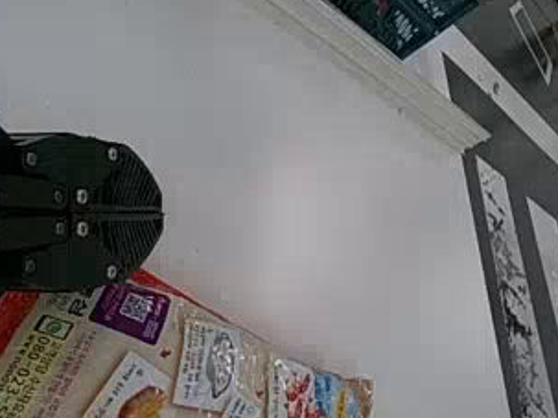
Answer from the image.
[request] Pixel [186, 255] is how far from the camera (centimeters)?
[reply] 24.8 cm.
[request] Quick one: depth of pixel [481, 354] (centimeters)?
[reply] 41.7 cm.
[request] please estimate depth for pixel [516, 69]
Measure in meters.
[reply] 4.226 m.
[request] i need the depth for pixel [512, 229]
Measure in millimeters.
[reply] 2615 mm.
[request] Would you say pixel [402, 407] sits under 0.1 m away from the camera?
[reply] No.
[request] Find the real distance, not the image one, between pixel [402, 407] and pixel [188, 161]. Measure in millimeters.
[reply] 255 mm.
